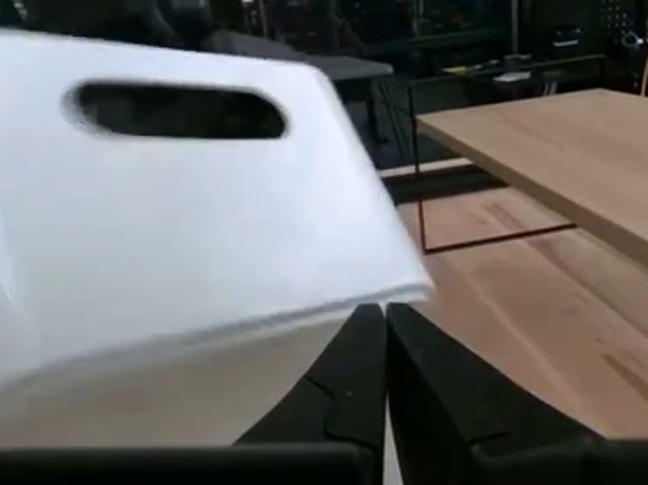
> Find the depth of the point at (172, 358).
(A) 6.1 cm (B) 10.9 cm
(B) 10.9 cm
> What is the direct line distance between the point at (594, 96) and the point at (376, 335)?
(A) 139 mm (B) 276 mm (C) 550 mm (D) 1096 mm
(C) 550 mm
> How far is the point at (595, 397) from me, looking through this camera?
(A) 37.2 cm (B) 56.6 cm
(A) 37.2 cm
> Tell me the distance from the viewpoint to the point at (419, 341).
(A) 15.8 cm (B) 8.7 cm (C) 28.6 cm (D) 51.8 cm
(B) 8.7 cm
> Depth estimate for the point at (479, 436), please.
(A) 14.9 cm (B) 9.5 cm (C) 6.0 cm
(C) 6.0 cm
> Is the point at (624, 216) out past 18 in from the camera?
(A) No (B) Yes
(A) No
